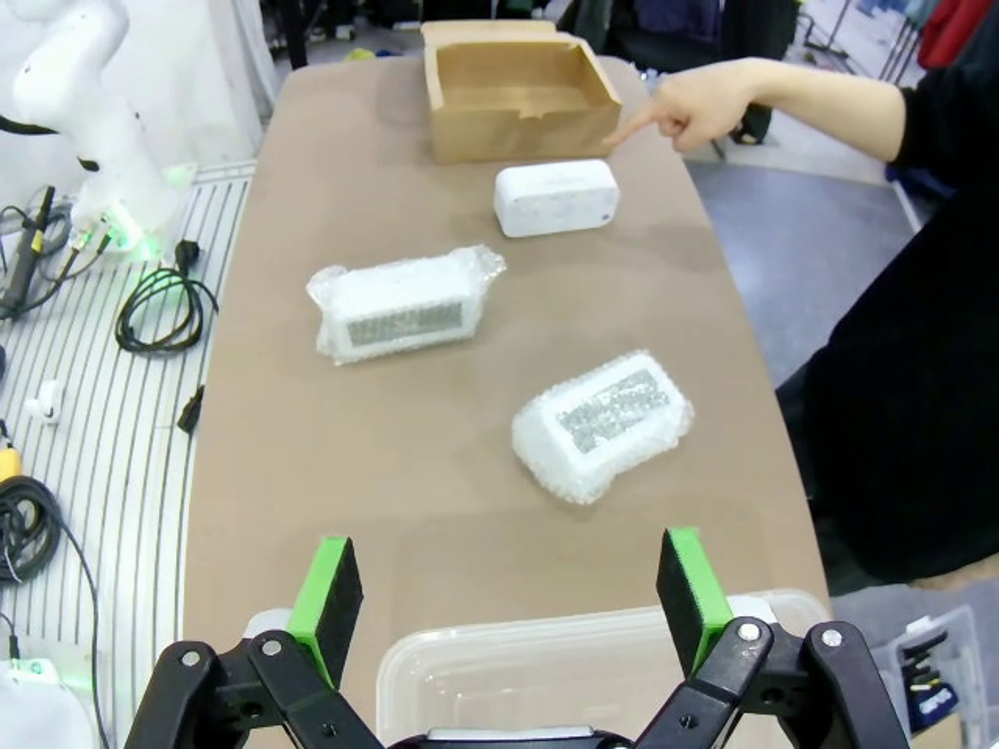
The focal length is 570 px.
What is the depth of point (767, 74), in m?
0.464
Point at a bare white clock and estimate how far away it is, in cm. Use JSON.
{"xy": [556, 197], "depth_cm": 59.7}
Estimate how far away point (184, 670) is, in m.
0.084
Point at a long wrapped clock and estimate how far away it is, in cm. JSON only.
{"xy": [398, 303], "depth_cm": 49.9}
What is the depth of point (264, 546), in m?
0.460
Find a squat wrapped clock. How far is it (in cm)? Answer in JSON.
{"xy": [604, 418], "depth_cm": 46.8}
